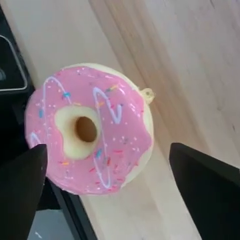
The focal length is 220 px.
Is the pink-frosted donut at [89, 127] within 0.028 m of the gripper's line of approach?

Yes.

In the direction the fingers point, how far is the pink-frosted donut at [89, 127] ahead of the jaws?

Approximately 2.9 cm.

